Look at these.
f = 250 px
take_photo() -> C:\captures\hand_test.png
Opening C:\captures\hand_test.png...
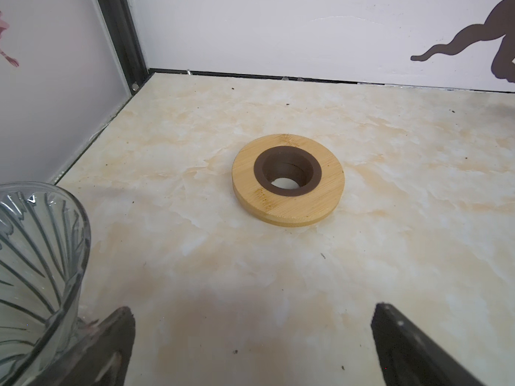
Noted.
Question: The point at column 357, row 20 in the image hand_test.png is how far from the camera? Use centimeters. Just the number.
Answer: 36.4

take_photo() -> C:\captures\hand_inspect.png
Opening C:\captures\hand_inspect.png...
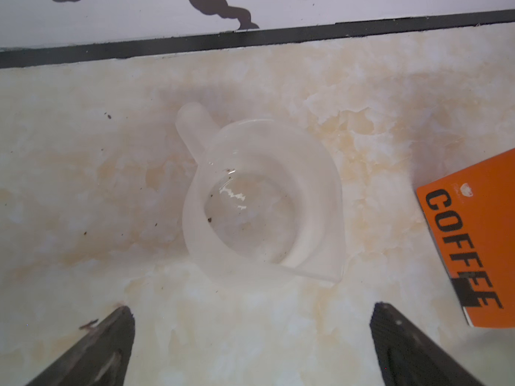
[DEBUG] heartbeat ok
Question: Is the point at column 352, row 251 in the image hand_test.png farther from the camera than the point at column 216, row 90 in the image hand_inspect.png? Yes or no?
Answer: no

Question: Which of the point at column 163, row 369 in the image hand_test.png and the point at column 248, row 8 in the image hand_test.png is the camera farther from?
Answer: point at column 248, row 8 in the image hand_test.png

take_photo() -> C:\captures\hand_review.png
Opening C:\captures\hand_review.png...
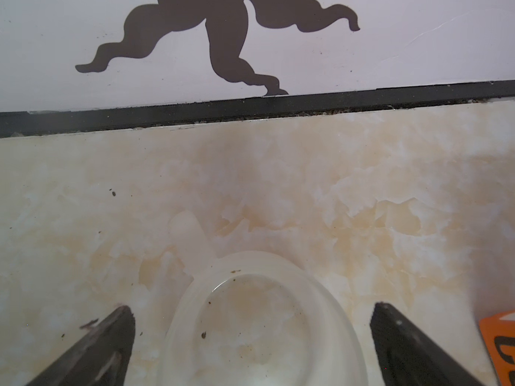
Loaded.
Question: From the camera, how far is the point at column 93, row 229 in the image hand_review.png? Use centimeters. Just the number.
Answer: 18.9

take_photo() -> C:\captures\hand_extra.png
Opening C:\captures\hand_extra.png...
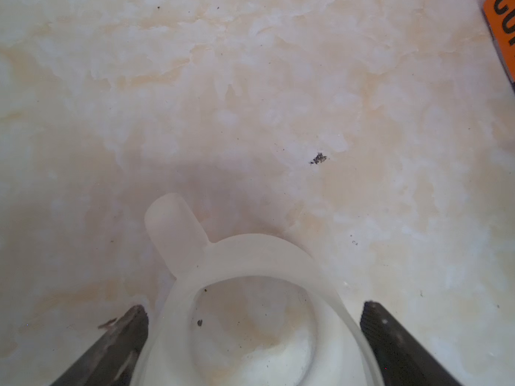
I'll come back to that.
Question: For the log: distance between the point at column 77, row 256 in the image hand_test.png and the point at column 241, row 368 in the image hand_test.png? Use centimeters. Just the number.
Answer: 11.0

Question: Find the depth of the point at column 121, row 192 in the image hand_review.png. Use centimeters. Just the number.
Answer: 20.0

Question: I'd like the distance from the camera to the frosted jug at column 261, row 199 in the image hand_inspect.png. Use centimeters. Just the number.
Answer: 21.3

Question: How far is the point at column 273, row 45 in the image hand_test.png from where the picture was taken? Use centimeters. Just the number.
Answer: 39.8

